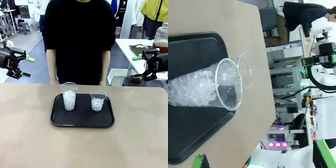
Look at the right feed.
From where this photo was taken, how far away is the taller cup located at (197, 88)? Write numbers in words. Answer: Thirty-three centimetres
what is distance of the point at (210, 20) to the camera
Write numbers in words. Answer: Fifty-four centimetres
distance from camera to the point at (263, 128)? Write numbers in words. Answer: Eighty-six centimetres
Tell me how far into the scene the point at (209, 145) sits, measured from the camera. Write numbers in words. Answer: Fifty centimetres
Is the point at (212, 16) set back farther from the camera than the point at (306, 148)? Answer: No
what depth is the point at (319, 135) at
Write numbers in words. Answer: Two hundred fifty-two centimetres
Let me check the distance from the taller cup located at (197, 88) to the point at (263, 128). Write numbers in words. Answer: Fifty-eight centimetres
In three-dimensional space, how far apart are the point at (210, 20) and the point at (242, 68)? Write numbers in words. Answer: Twenty-three centimetres
